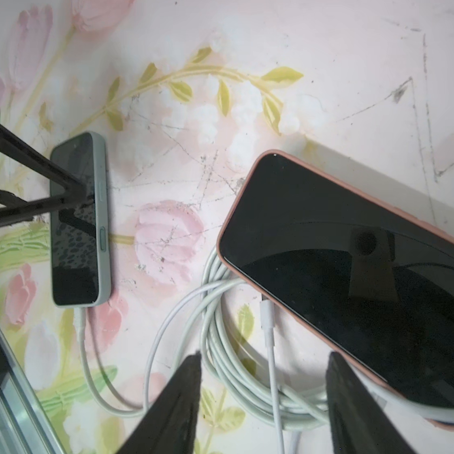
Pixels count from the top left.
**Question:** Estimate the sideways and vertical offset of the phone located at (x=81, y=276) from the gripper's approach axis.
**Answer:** Left by 16.2 cm and down by 6.8 cm

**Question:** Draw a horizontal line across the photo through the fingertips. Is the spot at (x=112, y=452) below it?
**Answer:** Yes

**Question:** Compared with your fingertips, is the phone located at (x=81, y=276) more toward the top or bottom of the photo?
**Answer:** Top

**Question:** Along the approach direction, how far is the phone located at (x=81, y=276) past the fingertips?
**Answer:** 13.2 cm

